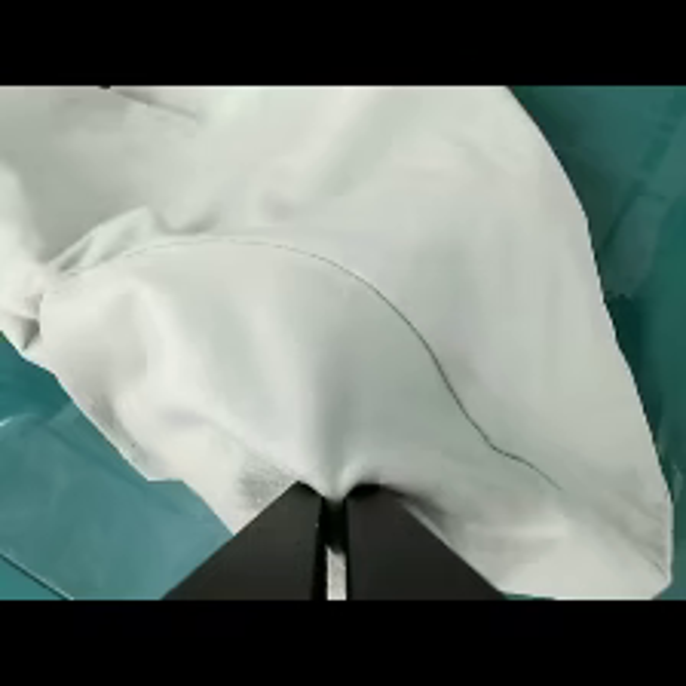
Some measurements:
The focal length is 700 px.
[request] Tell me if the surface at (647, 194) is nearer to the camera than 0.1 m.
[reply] No
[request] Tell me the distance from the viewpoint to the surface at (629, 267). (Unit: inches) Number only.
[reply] 11.0
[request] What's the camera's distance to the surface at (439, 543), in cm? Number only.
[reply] 12.2
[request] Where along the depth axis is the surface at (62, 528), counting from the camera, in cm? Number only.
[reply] 39.9
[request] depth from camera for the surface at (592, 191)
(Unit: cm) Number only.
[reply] 28.0
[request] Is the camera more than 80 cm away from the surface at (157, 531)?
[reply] No
